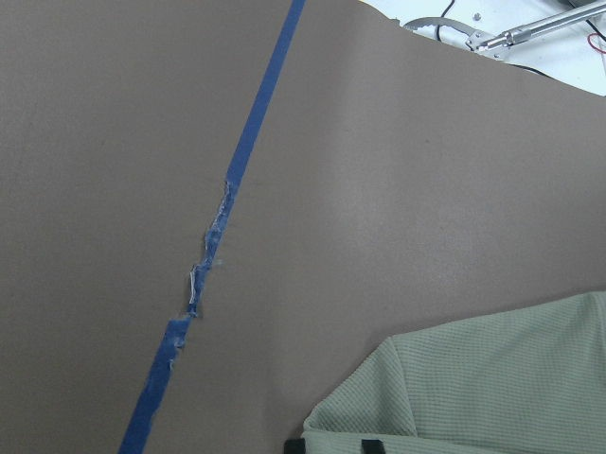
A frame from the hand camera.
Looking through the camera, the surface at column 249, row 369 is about 21.7 cm away.
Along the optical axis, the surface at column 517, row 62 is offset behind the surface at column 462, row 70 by 19.8 cm.
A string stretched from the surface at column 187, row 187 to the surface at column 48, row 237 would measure 7.7 cm.
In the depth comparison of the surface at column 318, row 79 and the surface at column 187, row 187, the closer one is the surface at column 187, row 187.
